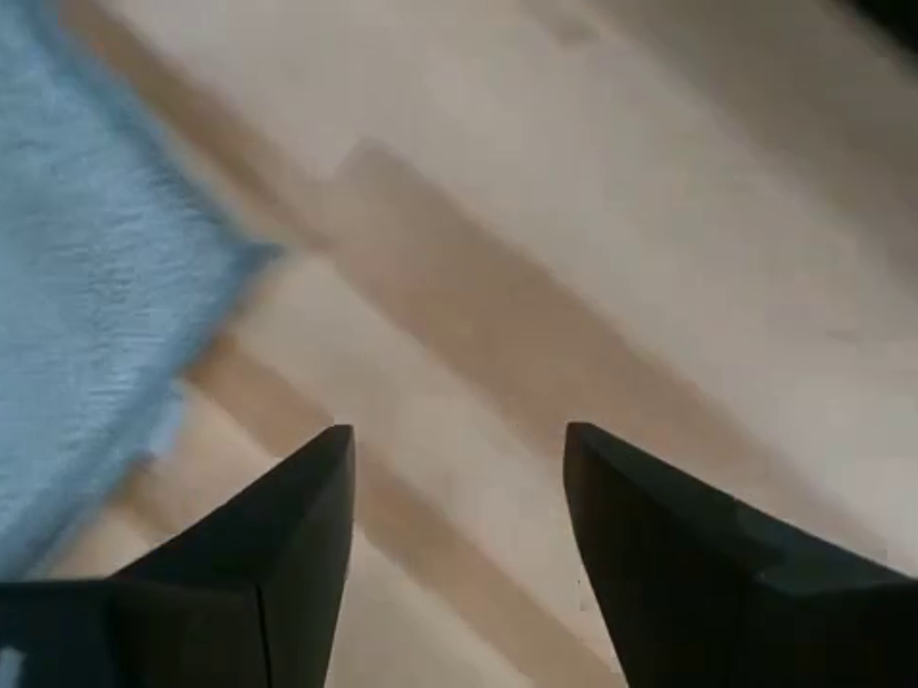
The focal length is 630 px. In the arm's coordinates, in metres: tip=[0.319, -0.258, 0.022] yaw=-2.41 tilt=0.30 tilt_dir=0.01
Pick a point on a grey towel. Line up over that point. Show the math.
Grey towel: at (18, 268)
Spot straight below the gripper: (481, 410)
Error right in the picture ≈ -0.113 m
Error up in the picture ≈ 0.029 m
Picture right, in the arm's axes = (cos(yaw), sin(yaw)) = (cos(-2.41), sin(-2.41)) = (-0.744, -0.668)
Picture up, in the arm's axes = (-sin(yaw), cos(yaw)) = (0.668, -0.744)
Move = error right * picture right + error up * picture up = -0.113 * (-0.744, -0.668) + 0.029 * (0.668, -0.744) = (0.103, 0.054) m
New position = tip + move = (0.319, -0.258) + (0.103, 0.054) = (0.422, -0.204) m
Distance to move = sqrt(0.103^2 + 0.054^2) = 0.116 m
Lined up before the move (within 0.02 m)? 0.116 >= 0.02, so no
